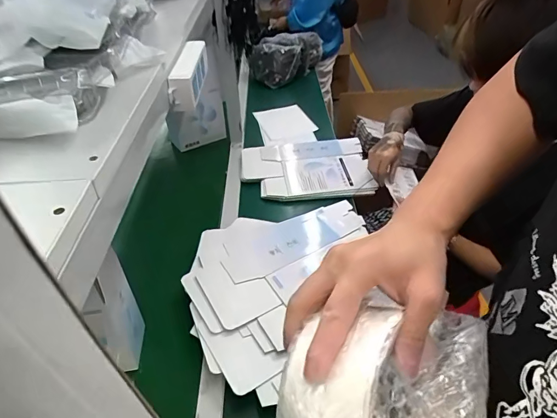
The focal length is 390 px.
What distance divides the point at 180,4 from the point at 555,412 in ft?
2.818

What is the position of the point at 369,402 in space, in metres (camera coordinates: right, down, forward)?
(0.058, 0.123, 0.245)

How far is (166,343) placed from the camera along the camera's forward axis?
28.60 inches

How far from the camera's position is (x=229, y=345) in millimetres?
647

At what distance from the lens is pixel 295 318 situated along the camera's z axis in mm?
315

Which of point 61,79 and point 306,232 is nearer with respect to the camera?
point 61,79

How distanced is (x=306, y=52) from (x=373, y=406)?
1.573 meters

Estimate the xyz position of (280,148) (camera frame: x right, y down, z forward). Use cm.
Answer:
(0.7, -18.0, 115.9)

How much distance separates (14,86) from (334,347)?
0.366 metres

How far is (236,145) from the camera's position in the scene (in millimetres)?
1209

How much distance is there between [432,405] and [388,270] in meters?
0.101

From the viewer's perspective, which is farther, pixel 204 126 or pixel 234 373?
pixel 204 126

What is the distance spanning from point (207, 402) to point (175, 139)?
79.1 centimetres

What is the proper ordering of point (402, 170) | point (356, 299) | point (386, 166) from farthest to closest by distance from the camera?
1. point (402, 170)
2. point (386, 166)
3. point (356, 299)

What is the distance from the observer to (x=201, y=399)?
23.62 inches

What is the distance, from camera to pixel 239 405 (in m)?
0.603

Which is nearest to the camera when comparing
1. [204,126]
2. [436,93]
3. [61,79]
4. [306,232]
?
[61,79]

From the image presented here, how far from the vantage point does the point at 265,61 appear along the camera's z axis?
4.979 ft

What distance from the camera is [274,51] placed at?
1.531m

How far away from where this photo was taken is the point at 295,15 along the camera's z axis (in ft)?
5.787

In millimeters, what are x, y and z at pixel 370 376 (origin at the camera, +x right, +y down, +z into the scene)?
(60, 110, 254)

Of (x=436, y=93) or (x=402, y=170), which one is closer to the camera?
(x=402, y=170)

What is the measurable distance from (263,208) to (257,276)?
0.262 metres
